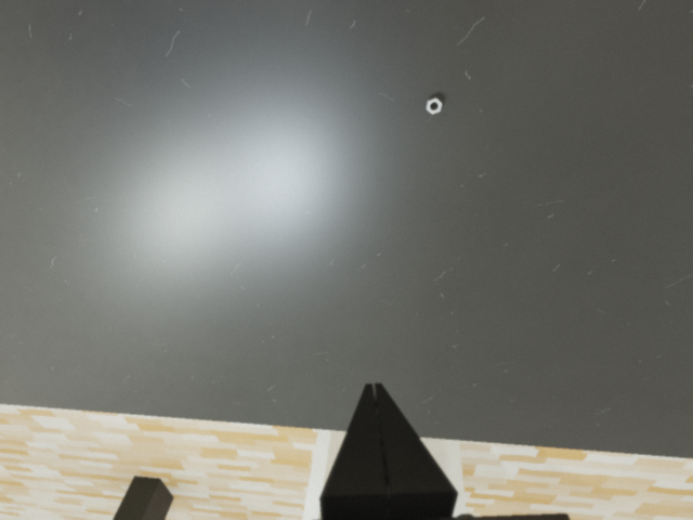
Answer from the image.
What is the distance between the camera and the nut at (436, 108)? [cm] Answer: 29.6 cm
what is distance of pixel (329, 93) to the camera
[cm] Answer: 30.2 cm
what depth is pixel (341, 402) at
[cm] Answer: 54.5 cm
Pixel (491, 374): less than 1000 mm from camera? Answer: yes
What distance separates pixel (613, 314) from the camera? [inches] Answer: 15.7 in
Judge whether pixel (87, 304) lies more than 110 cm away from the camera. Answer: no
